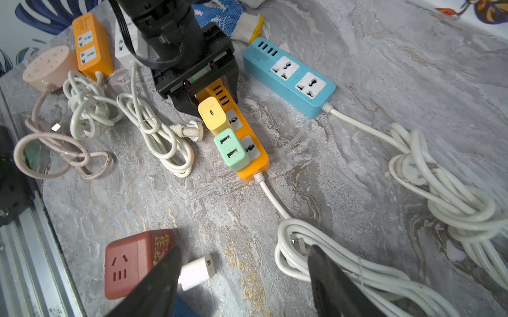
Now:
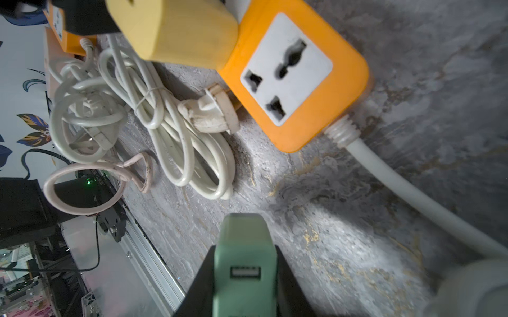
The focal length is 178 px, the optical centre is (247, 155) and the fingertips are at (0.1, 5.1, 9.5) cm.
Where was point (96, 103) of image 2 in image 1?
[102, 110]
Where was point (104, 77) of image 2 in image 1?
[118, 101]
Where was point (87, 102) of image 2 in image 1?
[96, 107]
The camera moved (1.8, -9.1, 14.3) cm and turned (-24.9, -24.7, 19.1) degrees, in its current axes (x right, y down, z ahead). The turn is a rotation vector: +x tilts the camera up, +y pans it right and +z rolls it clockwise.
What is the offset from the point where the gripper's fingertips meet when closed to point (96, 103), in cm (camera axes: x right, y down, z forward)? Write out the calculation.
In image 1: (102, 110)
Lens distortion: small
With the camera's turn undone = (102, 110) rotated by (24.9, 24.7, -19.1) degrees = (172, 74)
Shift in x = 172 - 96 = 76 px
Pixels from centre = 172 - 247 = -75 px
Depth = (focal length * move right - pixels from centre * move ahead) / shift = (178 * 1.8 - (-75) * 14.3) / 76 = (320.4 - (-1072.5)) / 76 = 1392.9 / 76 = 18.3 cm
Right of the camera: about -15.5 cm
Down from the camera: about -5.0 cm
Offset = (right, down, depth) - fingertips = (-15.5, -5.0, 18.3) - (0.1, 5.1, 9.5) = (-15.6, -10.1, 8.8) cm
If I closed now, would that point be between the fingertips? no
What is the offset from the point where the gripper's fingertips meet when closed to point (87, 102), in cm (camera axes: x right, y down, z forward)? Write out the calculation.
In image 1: (96, 107)
Lens distortion: small
With the camera's turn undone = (96, 107) rotated by (24.9, 24.7, -19.1) degrees = (167, 73)
Shift in x = 167 - 87 = 80 px
Pixels from centre = 167 - 247 = -80 px
Depth = (focal length * move right - pixels from centre * move ahead) / shift = (178 * 1.8 - (-80) * 14.3) / 80 = (320.4 - (-1144)) / 80 = 1464.4 / 80 = 18.3 cm
Right of the camera: about -16.4 cm
Down from the camera: about -5.1 cm
Offset = (right, down, depth) - fingertips = (-16.4, -5.1, 18.3) - (0.1, 5.1, 9.5) = (-16.5, -10.2, 8.8) cm
If I closed now, would that point be between the fingertips? no
